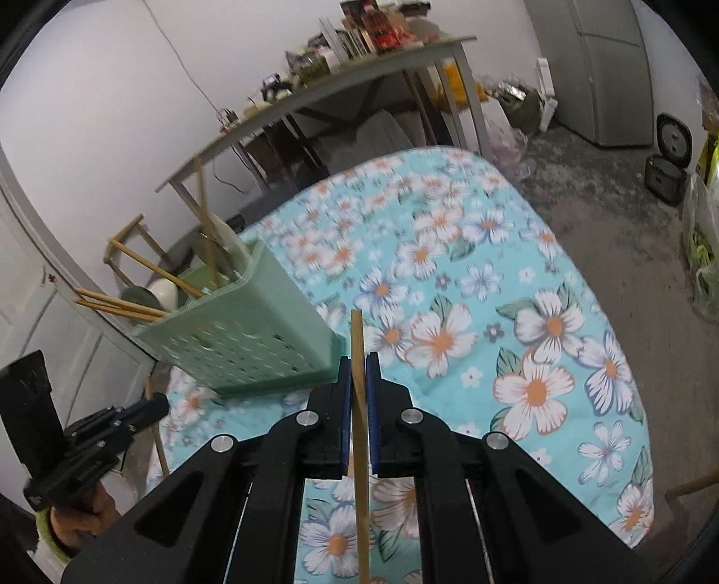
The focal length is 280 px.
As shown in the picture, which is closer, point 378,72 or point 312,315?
point 312,315

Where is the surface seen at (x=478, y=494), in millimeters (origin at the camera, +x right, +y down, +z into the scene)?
(35, 56, 58)

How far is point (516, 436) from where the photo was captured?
155 millimetres

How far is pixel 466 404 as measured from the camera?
19.0 centimetres

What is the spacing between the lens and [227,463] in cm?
5.6

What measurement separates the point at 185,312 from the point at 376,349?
0.174 metres

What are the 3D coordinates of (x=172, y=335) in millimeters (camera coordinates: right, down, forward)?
(-170, 36, 214)

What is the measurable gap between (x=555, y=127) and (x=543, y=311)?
2.067 meters

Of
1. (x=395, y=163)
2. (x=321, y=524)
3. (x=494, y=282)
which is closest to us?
(x=321, y=524)

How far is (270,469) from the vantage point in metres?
0.057

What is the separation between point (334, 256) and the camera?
381 mm

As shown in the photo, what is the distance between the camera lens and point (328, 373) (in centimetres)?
25.2

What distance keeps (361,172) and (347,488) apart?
494 millimetres

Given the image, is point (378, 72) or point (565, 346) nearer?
point (565, 346)

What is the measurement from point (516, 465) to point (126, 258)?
1616 millimetres

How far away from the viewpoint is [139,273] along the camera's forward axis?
1138mm

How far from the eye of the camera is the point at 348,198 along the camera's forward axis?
0.468 m

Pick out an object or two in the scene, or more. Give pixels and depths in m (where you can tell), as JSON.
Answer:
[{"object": "grey shelf", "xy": [323, 94], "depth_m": 0.608}, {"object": "rice cooker", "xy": [669, 139]}, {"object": "basket", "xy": [251, 332], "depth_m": 0.206}]
